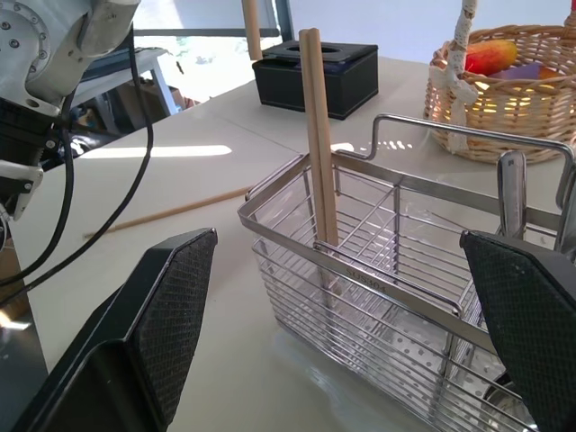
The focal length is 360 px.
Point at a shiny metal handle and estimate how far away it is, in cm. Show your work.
Pixel: (510, 193)
Edge pixels: (498, 195), (526, 195)
Size in the image = 526 - 498 = 28 px
True size: about 1.4 cm
Depth = focal length * true size / size in the image = 360 * 1.4 / 28 = 18.0 cm
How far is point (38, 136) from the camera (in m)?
0.251
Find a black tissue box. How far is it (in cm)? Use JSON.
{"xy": [354, 79], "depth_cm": 59.6}
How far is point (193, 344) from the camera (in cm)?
8.1
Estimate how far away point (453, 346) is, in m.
0.164
